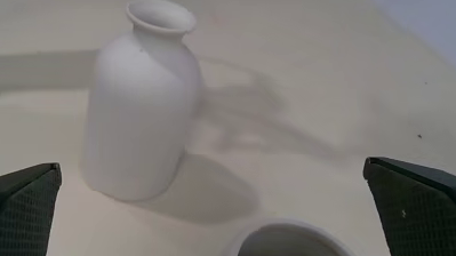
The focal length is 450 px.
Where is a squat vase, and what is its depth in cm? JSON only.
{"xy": [143, 103], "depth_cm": 28.5}
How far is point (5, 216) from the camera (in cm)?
7.2
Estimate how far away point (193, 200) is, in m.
0.352
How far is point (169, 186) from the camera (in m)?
0.356
